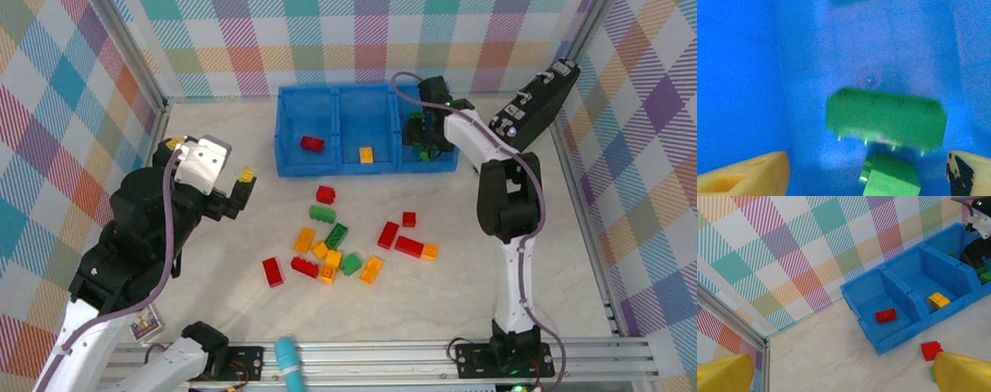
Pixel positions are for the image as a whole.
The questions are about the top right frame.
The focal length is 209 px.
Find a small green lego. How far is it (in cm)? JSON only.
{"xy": [890, 186], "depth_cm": 11.5}
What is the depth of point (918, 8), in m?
0.142
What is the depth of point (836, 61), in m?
0.150
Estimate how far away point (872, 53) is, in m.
0.147
